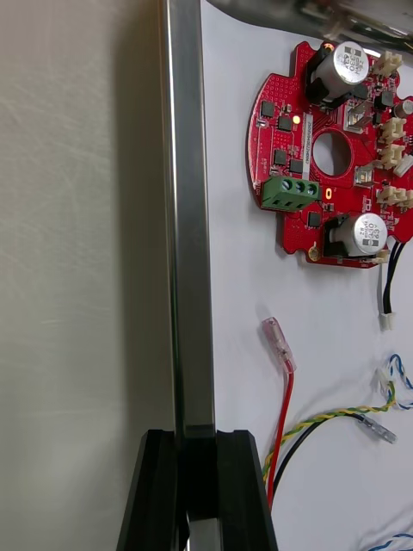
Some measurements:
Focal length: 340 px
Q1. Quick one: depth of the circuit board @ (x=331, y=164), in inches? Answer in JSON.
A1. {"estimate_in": 6.7}

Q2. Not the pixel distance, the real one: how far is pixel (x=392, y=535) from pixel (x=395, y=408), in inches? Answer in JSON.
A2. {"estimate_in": 2.9}

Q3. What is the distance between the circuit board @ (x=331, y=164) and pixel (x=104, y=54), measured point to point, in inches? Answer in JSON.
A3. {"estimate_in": 4.5}

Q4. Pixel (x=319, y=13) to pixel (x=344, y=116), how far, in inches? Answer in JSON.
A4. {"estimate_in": 1.9}

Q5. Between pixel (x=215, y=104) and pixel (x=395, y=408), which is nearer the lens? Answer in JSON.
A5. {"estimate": "pixel (x=215, y=104)"}

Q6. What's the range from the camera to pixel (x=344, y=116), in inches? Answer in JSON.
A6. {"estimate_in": 6.6}

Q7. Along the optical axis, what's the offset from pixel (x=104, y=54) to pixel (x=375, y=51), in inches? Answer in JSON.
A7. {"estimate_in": 2.0}

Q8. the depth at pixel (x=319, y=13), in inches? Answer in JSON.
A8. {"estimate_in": 6.2}

